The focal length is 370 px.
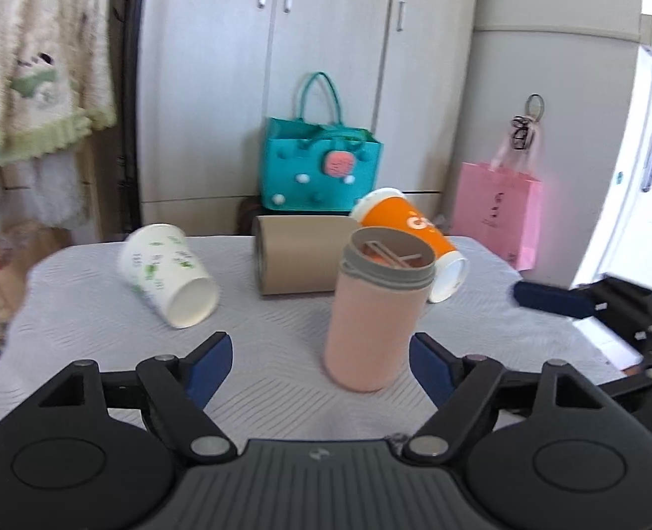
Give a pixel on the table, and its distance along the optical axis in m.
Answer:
(78, 322), 0.275 m

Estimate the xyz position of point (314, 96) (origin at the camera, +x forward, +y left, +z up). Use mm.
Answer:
(976, 31, 476)

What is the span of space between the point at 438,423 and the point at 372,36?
1.13m

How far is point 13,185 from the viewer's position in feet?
2.79

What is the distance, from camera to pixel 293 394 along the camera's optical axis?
260mm

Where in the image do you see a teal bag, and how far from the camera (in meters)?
[320, 171], 0.893 meters

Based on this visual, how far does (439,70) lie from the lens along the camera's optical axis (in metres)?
1.08

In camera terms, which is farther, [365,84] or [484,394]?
[365,84]

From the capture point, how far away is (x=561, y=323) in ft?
1.26

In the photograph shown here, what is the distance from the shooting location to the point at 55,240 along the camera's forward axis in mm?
867

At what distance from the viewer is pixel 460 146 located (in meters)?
1.25

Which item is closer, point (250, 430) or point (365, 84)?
point (250, 430)

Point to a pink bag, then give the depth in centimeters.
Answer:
(496, 213), 100.1 centimeters

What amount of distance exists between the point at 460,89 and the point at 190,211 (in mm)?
997

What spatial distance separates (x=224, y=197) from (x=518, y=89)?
960 mm

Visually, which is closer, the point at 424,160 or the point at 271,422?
the point at 271,422

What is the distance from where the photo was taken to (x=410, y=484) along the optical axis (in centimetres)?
5.1

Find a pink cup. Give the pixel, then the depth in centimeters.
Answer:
(374, 313), 22.6 centimeters

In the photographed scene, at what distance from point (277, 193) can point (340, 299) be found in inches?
27.63

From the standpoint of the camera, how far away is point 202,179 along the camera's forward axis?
38.87 inches

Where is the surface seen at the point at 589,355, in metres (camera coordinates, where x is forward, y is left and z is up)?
(0.331, -0.296, -0.104)
